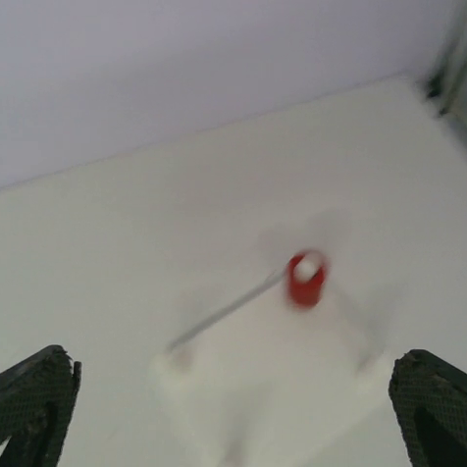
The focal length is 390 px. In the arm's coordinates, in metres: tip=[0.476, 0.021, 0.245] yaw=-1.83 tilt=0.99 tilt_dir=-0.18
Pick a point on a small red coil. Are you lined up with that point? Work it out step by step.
Small red coil: pixel (303, 293)
Where the gripper would land, going straight down: (267, 429)
Error right in the image ≈ 0.034 m
Error up in the image ≈ 0.091 m
Image right, in the arm's axes = (cos(yaw), sin(yaw)) = (cos(-1.83), sin(-1.83)) = (-0.256, -0.967)
Image up, in the arm's axes = (-sin(yaw), cos(yaw)) = (0.967, -0.256)
Move = error right · image right + error up · image up = 0.034 · (-0.256, -0.967) + 0.091 · (0.967, -0.256) = (0.079, -0.056) m
New position = tip + move = (0.476, 0.021) + (0.079, -0.056) = (0.555, -0.035) m
Distance to move = √(0.079² + (-0.056)²) = 0.097 m
Lined up (within 0.02 m)? 0.097 ≥ 0.02, so no
